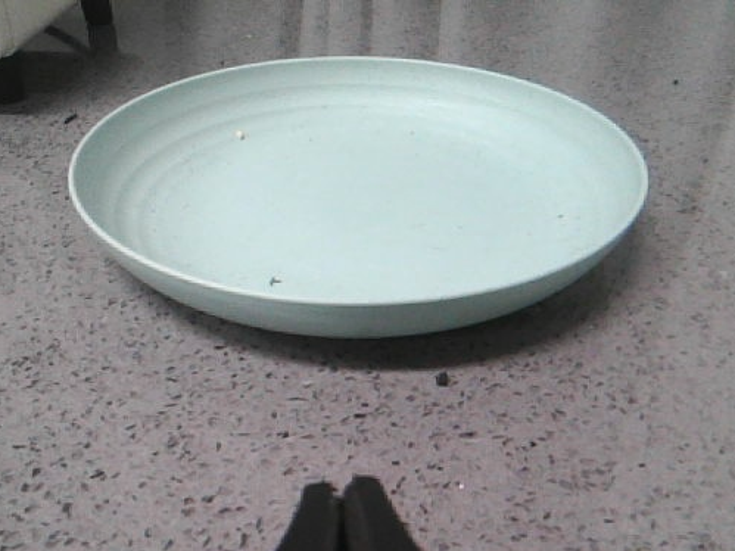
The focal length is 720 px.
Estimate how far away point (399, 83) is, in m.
0.336
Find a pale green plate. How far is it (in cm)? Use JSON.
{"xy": [349, 195], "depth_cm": 28.1}
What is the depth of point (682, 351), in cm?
21.3
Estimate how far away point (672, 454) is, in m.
0.181
